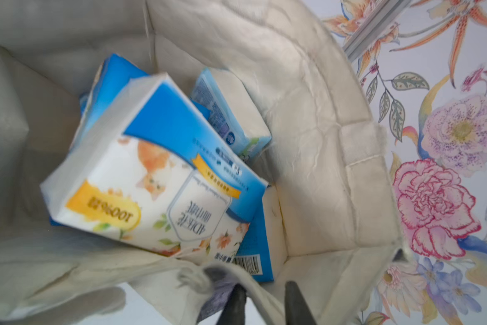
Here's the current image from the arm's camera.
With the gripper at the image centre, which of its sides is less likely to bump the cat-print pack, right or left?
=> right
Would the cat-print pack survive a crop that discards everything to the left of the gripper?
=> no
